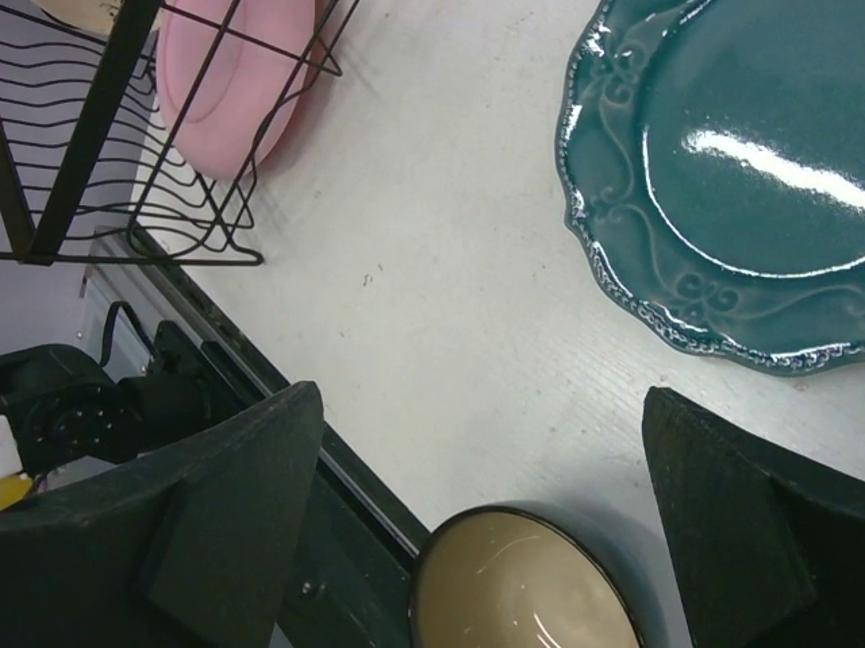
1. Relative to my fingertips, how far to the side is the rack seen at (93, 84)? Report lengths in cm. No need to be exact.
Something like 19 centimetres to the left.
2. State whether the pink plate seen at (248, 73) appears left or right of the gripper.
Going by the photo, left.
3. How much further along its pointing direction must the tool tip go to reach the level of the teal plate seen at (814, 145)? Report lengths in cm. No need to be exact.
The teal plate seen at (814, 145): 12 centimetres.
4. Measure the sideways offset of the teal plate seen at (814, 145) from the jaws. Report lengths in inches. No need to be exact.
Around 5 inches to the right.
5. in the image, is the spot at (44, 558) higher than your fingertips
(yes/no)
No.
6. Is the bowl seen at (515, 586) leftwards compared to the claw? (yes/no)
No
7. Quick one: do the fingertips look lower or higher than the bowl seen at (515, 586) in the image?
In the image, the fingertips appear higher than the bowl seen at (515, 586).
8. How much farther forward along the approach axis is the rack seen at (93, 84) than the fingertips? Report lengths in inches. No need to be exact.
Approx. 7 inches.
